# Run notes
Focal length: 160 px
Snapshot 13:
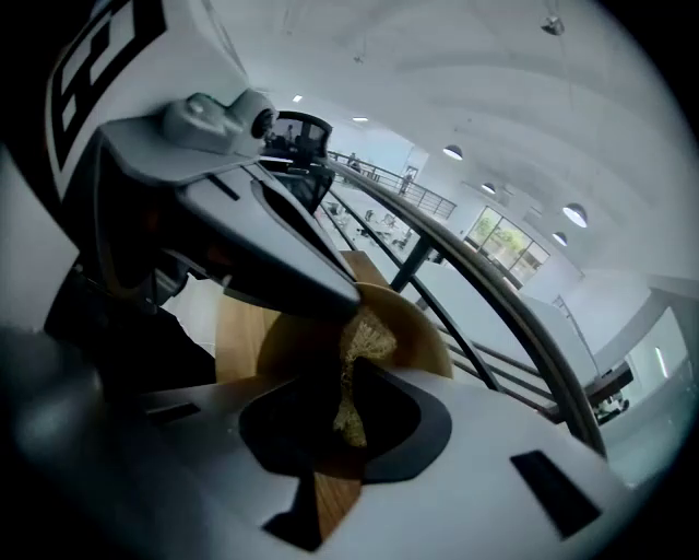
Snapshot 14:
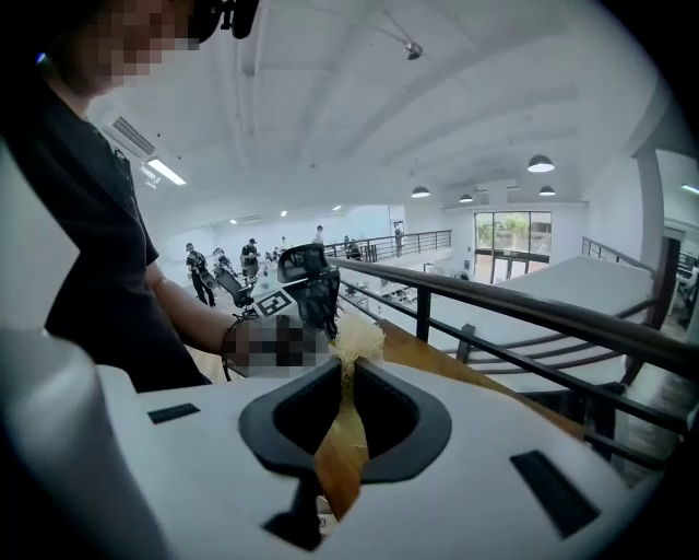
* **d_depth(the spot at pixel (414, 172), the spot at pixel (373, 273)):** 375.9 centimeters.
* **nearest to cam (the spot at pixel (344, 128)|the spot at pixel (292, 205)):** The spot at pixel (344, 128).
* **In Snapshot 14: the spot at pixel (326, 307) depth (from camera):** 112.3 centimeters.
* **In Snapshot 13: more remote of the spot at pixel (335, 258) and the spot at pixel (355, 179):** The spot at pixel (355, 179).
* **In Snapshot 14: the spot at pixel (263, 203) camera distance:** 401.9 centimeters.
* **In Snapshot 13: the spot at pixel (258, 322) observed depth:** 38.3 centimeters.
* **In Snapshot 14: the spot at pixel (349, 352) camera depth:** 10.6 centimeters.
